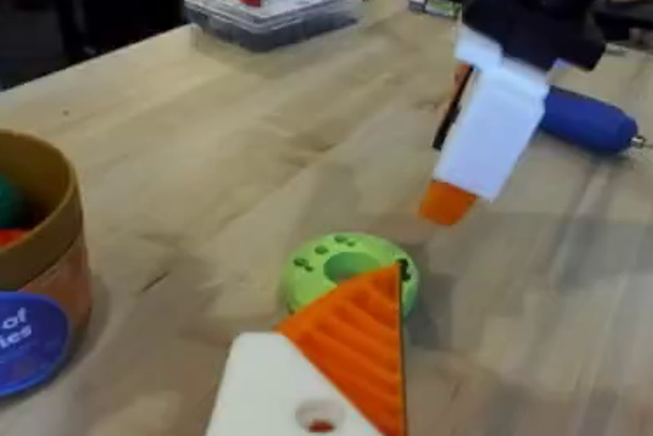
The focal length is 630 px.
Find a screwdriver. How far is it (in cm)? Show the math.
Pixel: (586, 122)
Edge pixels: (588, 147), (604, 103)
Apparent size = sqrt((604 - 588)^2 + (147 - 103)^2) = 47 px
Physical size: about 4.4 cm
Distance = focal length * physical size / apparent size = 630 * 4.4 / 47 = 59.0 cm
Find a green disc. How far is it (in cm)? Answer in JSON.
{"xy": [339, 256], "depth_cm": 43.2}
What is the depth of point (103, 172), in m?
0.52
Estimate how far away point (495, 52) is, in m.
0.30
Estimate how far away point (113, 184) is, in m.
0.51
